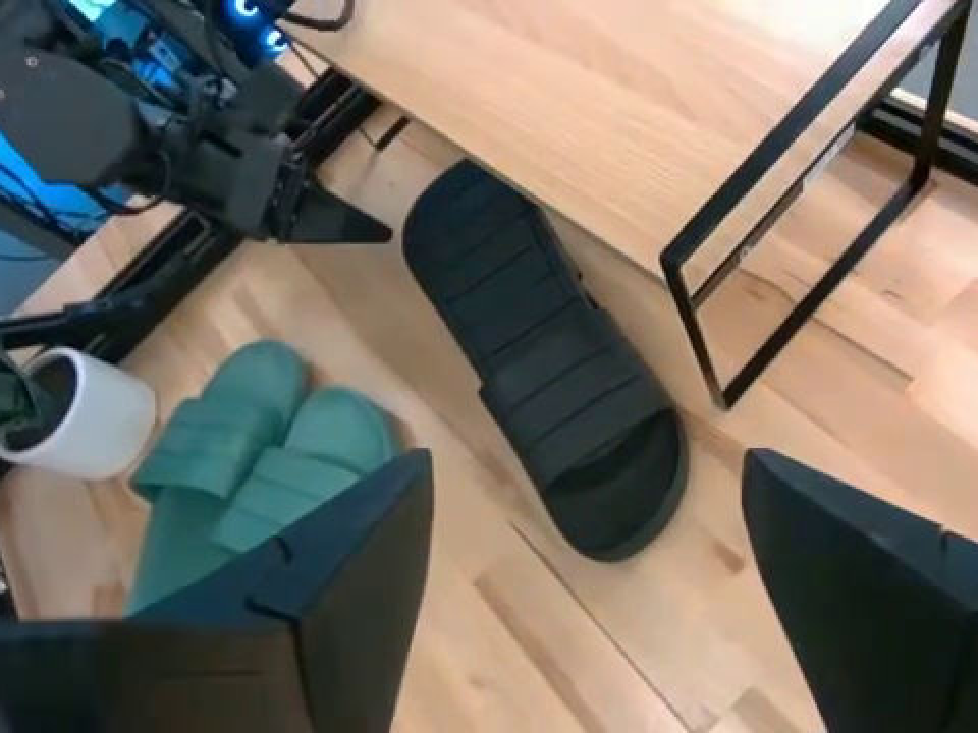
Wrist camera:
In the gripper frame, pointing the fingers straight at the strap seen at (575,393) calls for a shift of 0.4in to the right and 4.0in down.
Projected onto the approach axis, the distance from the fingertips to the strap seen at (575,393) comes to 11.0in.
